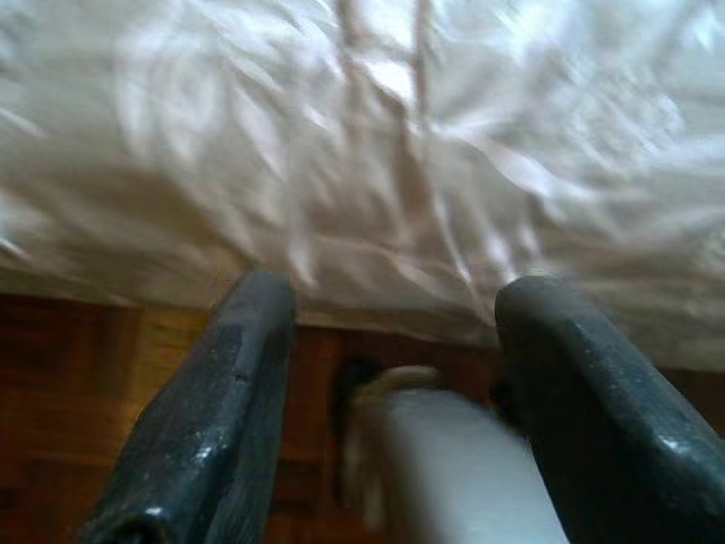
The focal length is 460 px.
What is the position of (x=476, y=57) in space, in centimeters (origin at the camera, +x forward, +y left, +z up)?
(24.2, -6.2, 11.5)

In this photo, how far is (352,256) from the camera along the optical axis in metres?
0.26

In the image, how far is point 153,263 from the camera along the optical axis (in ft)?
0.88

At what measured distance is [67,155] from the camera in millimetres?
228

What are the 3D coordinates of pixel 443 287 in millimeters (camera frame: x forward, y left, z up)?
(268, -49, -9)

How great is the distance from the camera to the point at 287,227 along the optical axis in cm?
25.0

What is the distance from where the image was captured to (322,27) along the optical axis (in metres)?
0.24

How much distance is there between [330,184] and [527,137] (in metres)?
0.11

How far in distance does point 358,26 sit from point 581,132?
0.13 meters

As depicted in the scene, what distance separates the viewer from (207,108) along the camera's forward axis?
232mm

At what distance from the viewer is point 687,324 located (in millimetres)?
291

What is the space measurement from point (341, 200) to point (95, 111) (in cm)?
12.9

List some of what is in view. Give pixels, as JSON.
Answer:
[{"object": "brown wooden floor", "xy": [102, 374]}]

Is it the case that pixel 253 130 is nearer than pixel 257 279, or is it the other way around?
pixel 257 279

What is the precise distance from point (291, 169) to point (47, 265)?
15.7 cm

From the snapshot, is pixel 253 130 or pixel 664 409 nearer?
pixel 664 409

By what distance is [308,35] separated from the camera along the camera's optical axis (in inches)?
9.34

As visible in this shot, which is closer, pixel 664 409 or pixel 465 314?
pixel 664 409
